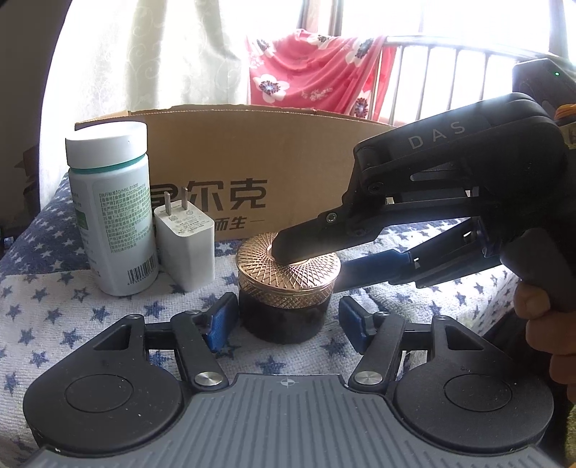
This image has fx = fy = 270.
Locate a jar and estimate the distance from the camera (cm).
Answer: (286, 284), 12.3 cm
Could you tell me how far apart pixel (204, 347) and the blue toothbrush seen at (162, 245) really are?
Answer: Can't see any blue toothbrush
